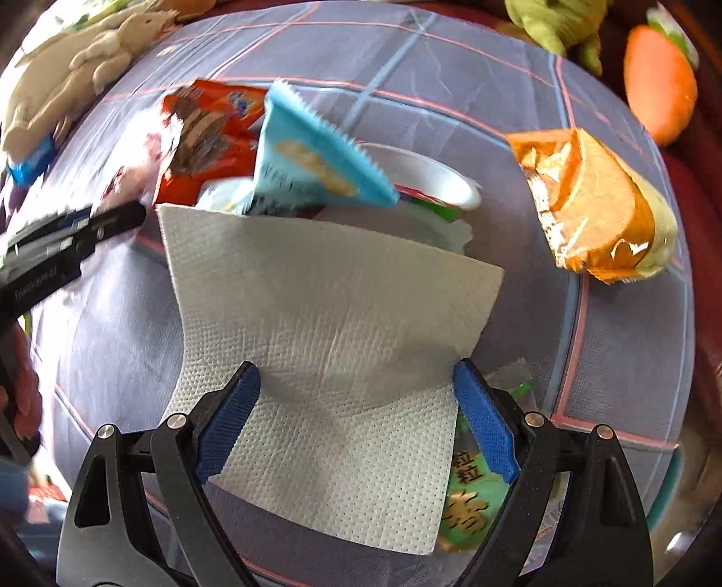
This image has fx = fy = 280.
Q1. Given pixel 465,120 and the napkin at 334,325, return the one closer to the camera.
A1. Should be the napkin at 334,325.

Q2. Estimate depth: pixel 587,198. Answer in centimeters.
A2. Looks like 8.7 centimeters.

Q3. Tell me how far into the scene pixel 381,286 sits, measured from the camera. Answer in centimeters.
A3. Somewhere near 9.6 centimeters.

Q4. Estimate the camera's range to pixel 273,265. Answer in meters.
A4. The depth is 0.095 meters.

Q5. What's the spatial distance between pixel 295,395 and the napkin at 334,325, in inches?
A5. That's roughly 1.5 inches.

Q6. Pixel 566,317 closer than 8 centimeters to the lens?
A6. No

